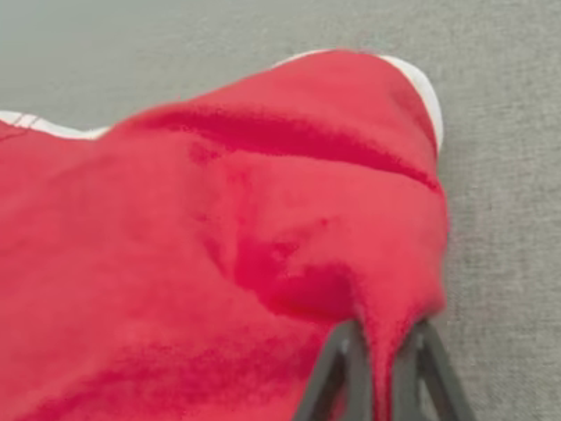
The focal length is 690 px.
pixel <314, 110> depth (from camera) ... 14.5 centimeters.
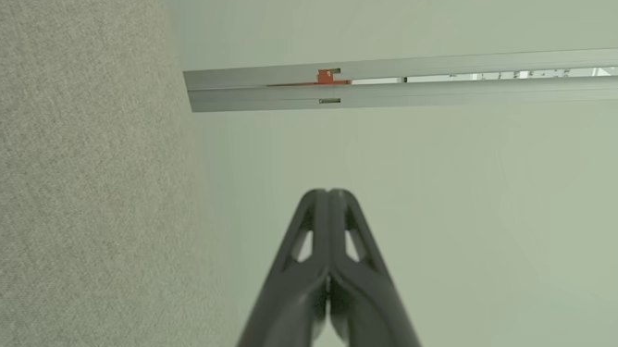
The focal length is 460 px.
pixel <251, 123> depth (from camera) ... 77.5 centimeters.
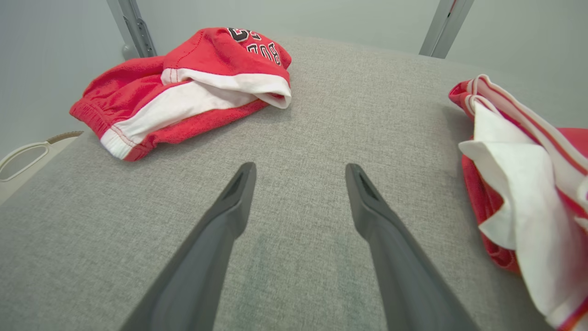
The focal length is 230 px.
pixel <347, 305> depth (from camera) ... 12.0 centimeters.
